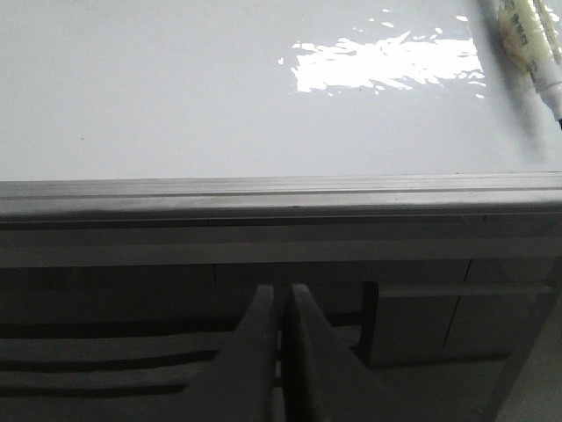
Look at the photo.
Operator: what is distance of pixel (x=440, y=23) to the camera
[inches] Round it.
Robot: 10 inches, roughly.
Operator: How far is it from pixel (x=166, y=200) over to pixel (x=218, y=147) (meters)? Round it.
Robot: I'd say 0.04 meters.
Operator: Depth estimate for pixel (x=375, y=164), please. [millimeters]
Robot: It's about 246 millimeters away.
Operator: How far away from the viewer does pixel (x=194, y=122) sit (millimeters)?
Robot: About 251 millimeters.
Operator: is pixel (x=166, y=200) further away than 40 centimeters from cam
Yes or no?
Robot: no
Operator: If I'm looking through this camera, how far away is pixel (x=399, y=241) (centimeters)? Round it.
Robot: Around 27 centimeters.
